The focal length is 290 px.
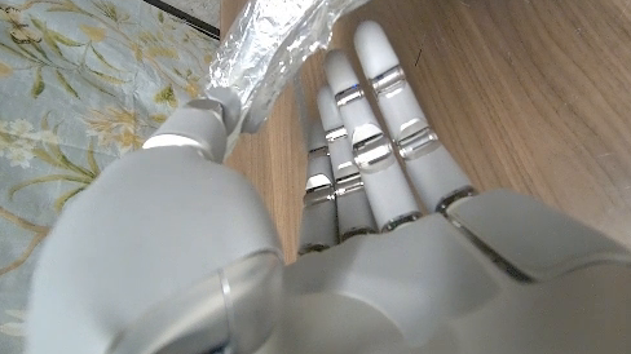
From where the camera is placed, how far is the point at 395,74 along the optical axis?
4.15 inches

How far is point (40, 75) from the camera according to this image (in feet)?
1.520

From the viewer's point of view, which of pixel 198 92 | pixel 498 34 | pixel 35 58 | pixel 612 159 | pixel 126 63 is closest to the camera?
pixel 612 159

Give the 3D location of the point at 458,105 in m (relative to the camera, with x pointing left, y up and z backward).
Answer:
(-0.151, 0.070, -0.298)

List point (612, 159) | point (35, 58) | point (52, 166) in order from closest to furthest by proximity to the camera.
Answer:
point (612, 159) → point (52, 166) → point (35, 58)

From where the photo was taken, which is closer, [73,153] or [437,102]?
[437,102]

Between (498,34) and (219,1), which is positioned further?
(219,1)

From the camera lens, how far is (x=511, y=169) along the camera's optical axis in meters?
0.255

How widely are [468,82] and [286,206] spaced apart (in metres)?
0.296

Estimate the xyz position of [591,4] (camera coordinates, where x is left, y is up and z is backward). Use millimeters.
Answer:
(-233, 134, -234)

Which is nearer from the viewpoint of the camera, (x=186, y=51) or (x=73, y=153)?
(x=73, y=153)

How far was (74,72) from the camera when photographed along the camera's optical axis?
1.654 ft

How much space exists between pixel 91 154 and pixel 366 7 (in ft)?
1.553

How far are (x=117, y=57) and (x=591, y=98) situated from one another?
0.731m

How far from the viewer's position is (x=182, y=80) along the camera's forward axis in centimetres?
66.5

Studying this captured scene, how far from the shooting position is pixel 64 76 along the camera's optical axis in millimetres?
490

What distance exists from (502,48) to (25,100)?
0.633 m

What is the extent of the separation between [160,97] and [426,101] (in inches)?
21.18

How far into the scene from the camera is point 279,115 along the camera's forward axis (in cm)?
52.2

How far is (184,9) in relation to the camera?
2.650ft

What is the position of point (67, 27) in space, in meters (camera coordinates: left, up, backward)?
(0.462, 0.257, -0.535)

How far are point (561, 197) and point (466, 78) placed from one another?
0.447ft

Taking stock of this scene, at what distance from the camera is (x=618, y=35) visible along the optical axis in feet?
0.719
